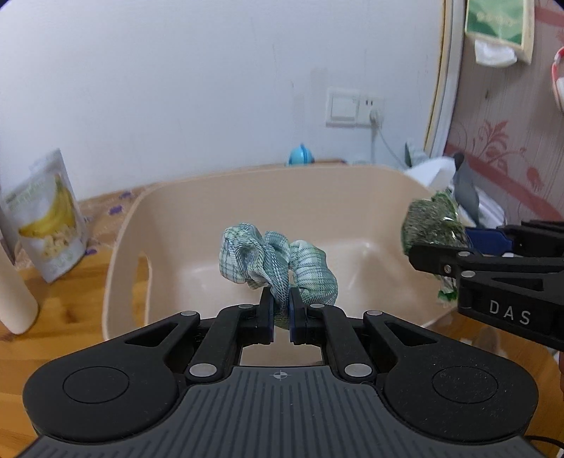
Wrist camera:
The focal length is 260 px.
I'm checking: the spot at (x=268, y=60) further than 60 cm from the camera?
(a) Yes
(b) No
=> (b)
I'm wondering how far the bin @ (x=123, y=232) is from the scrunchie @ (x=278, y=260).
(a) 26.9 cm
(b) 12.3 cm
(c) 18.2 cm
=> (b)
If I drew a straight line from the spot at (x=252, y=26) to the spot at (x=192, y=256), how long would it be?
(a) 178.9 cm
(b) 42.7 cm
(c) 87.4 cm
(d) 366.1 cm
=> (b)
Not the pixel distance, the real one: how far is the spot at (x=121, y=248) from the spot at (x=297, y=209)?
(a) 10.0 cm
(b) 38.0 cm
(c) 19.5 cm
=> (c)
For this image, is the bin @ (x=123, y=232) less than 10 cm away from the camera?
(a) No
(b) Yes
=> (a)
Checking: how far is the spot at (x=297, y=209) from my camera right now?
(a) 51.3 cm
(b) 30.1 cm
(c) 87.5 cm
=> (b)
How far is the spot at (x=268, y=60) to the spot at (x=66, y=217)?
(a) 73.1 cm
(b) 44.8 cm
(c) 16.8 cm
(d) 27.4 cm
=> (b)
